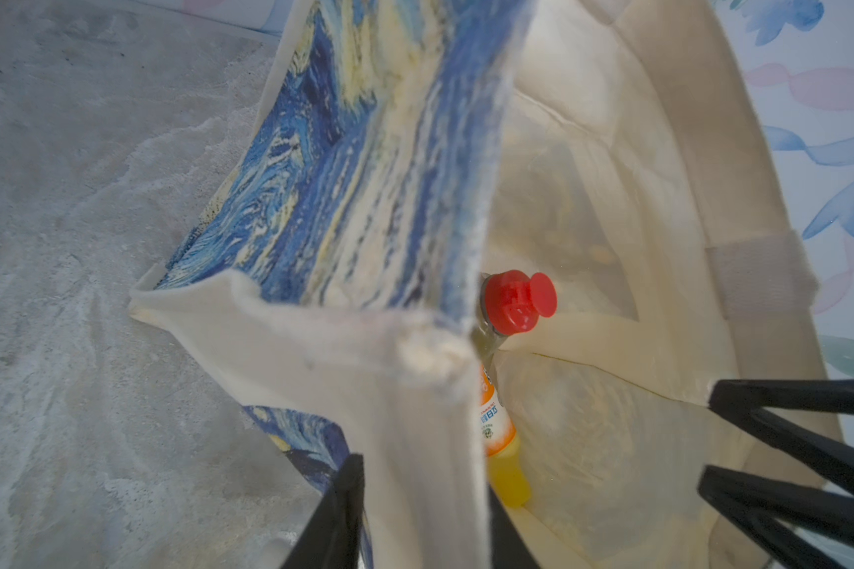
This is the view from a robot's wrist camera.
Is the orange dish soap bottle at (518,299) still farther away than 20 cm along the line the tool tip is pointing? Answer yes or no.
No.
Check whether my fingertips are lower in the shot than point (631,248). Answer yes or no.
Yes.
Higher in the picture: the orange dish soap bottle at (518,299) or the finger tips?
The orange dish soap bottle at (518,299) is higher in the picture.
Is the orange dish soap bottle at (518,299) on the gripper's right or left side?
Should be right.
